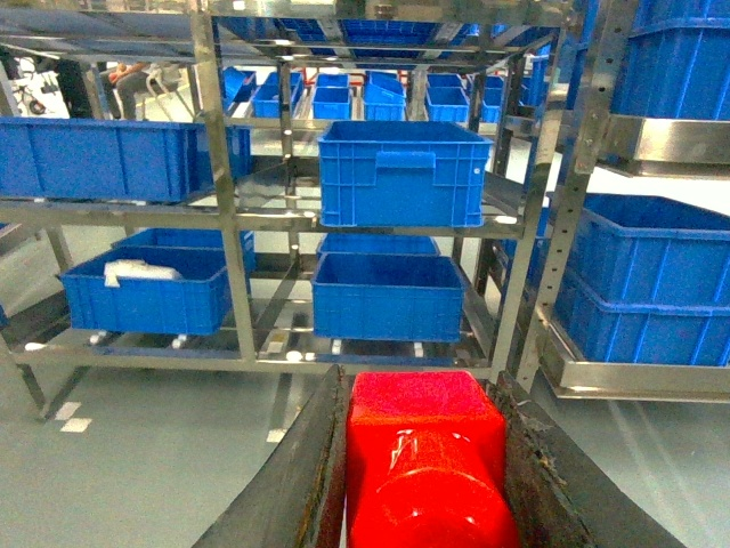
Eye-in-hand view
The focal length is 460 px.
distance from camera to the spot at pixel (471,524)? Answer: approximately 2.6 inches
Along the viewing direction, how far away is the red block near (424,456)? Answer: approximately 2.9 inches
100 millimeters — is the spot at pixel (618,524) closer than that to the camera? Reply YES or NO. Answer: YES
